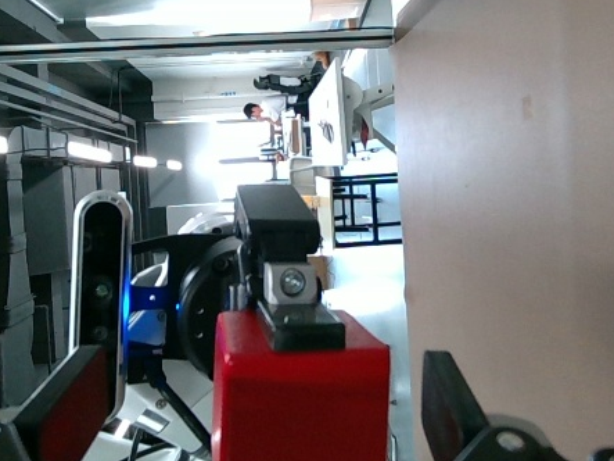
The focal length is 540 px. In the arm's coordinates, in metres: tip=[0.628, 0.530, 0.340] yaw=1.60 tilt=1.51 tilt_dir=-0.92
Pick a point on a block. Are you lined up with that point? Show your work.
Block: at (301, 431)
Where the gripper would land if it went straight down: (268, 362)
Gap right in the image ~ 0.021 m
Gap up in the image ~ 0.000 m
Image right, in the arm's axes = (cos(yaw), sin(yaw)) = (cos(1.60), sin(1.60)) = (-0.029, 1.000)
Image up, in the arm's axes = (-sin(yaw), cos(yaw)) = (-1.000, -0.029)
Move = gap right * image right + gap up * image up = 0.021 * (-0.029, 1.000) + 0.000 * (-1.000, -0.029) = (-0.001, 0.021) m
Goal = tip + move = (0.628, 0.530) + (-0.001, 0.021) = (0.627, 0.551) m
Distance to move = sqrt((-0.001)**2 + 0.021**2) = 0.021 m
Lined up (within 0.02 m)? 0.021 >= 0.02, so no
